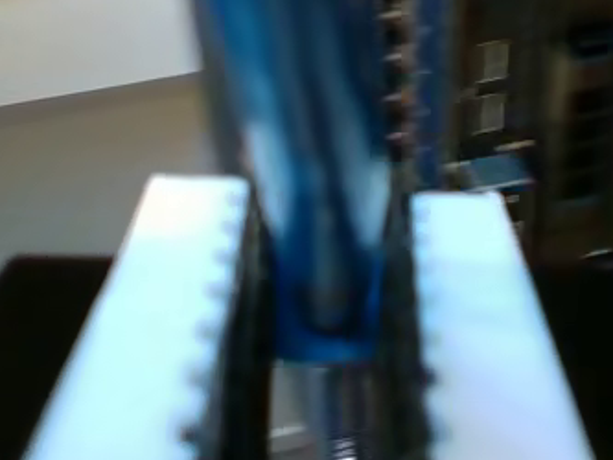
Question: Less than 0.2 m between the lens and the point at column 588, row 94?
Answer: no

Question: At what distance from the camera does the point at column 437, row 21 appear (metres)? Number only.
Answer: 0.324

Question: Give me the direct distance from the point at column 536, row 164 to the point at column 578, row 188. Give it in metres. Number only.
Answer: 0.019

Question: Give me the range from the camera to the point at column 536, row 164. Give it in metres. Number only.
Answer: 0.355

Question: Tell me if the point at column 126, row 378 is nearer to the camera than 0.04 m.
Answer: no

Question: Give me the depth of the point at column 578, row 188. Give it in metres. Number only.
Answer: 0.364

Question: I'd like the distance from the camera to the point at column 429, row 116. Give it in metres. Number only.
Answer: 0.344

